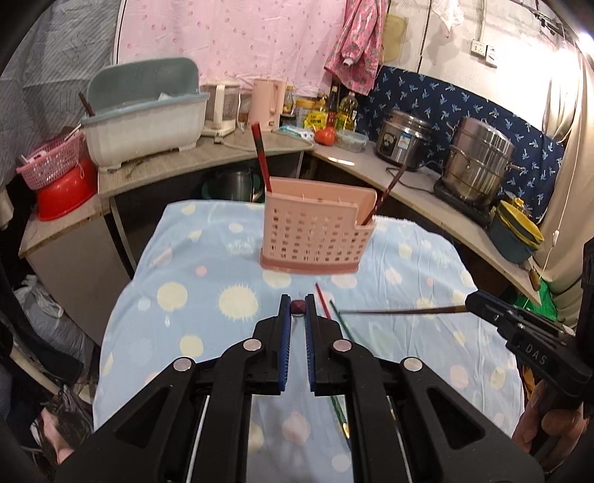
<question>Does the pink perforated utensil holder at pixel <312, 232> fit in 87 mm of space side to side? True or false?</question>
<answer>false</answer>
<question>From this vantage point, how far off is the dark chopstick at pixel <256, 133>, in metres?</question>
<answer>roughly 0.257 m</answer>
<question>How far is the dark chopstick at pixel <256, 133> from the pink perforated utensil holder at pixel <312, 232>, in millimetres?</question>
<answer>roughly 174 mm</answer>
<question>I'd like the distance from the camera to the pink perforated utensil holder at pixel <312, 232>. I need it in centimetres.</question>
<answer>roughly 36.0 cm</answer>
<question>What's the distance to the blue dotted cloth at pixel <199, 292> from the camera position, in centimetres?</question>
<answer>roughly 33.5 cm</answer>
